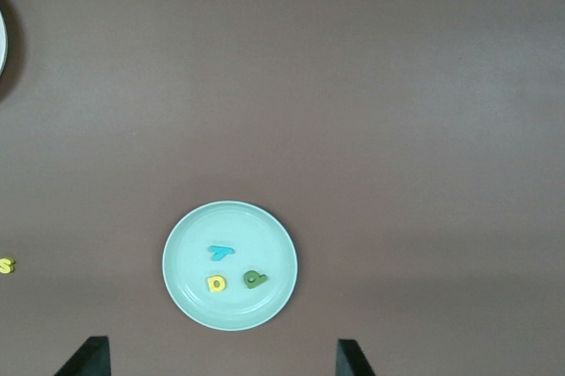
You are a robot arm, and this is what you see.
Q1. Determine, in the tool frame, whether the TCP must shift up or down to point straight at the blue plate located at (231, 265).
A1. down

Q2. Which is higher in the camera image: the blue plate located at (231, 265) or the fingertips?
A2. the blue plate located at (231, 265)

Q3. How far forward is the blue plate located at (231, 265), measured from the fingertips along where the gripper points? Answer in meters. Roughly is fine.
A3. 0.42

